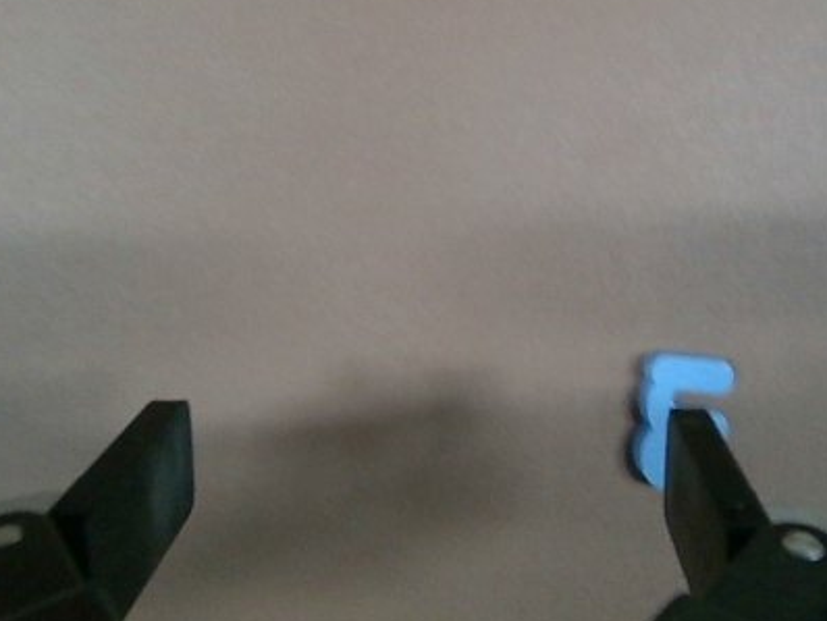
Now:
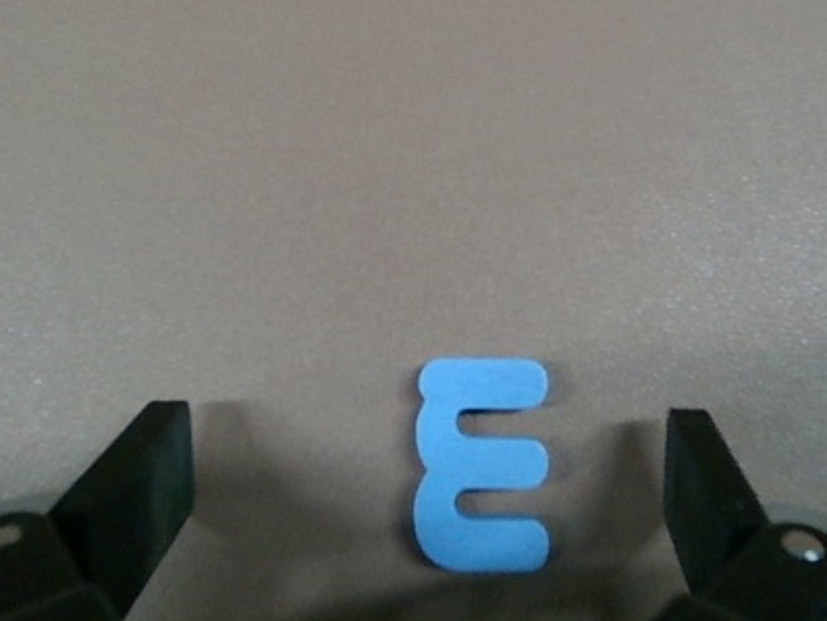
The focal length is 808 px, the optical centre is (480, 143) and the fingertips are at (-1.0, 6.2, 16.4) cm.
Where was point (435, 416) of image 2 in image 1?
[660, 394]
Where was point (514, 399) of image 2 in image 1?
[709, 387]
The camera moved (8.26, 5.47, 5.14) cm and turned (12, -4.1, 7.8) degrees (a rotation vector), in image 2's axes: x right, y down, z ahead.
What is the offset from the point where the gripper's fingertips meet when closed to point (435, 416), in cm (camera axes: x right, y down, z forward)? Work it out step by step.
Match in image 1: (660, 394)
Lens distortion: small
Corrected for the turn = (660, 394) rotated by (-12, 4.1, -7.8) degrees = (790, 568)
Disparity in x = 790 − 435 = 355 px
Pixels from centre = 790 − 480 = 310 px
Depth = (focal length × move right − pixels from centre × move ahead) / disparity = (808 × 8.26 − 310 × 5.14) / 355 = (6674.08 − 1593.4) / 355 = 5080.68 / 355 = 14.3 cm
Right of the camera = (x − centre x) × depth / focal length = (435 − 480) × 14.3 / 808 = -0.8 cm
Down from the camera = (y − centre y) × depth / focal length = (416 − 143) × 14.3 / 808 = 4.8 cm
Offset = (right, down, depth) − fingertips = (-0.8, 4.8, 14.3) − (-1.0, 6.2, 16.4) = (0.2, -1.4, -2.1) cm
Between the fingers? maybe
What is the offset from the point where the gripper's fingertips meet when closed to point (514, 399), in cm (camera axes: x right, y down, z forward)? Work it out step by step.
Match in image 1: (709, 387)
Lens distortion: small
Corrected for the turn = (709, 387) rotated by (-12, 4.1, -7.8) degrees = (844, 553)
Disparity in x = 844 − 514 = 330 px
Pixels from centre = 844 − 480 = 364 px
Depth = (focal length × move right − pixels from centre × move ahead) / disparity = (808 × 8.26 − 364 × 5.14) / 330 = (6674.08 − 1870.96) / 330 = 4803.12 / 330 = 14.6 cm
Right of the camera = (x − centre x) × depth / focal length = (514 − 480) × 14.6 / 808 = 0.6 cm
Down from the camera = (y − centre y) × depth / focal length = (399 − 143) × 14.6 / 808 = 4.6 cm
Offset = (right, down, depth) − fingertips = (0.6, 4.6, 14.6) − (-1.0, 6.2, 16.4) = (1.6, -1.6, -1.8) cm
Between the fingers? maybe
